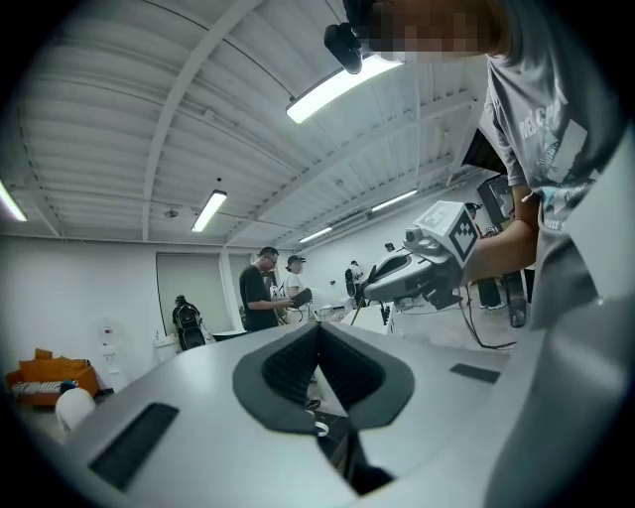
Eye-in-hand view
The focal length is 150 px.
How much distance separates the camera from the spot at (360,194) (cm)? 346.9
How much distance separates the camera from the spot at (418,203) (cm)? 382.2
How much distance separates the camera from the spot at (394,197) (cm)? 332.3
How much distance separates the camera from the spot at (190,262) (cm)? 295.8
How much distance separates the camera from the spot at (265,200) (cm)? 268.2
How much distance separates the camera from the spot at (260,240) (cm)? 445.0
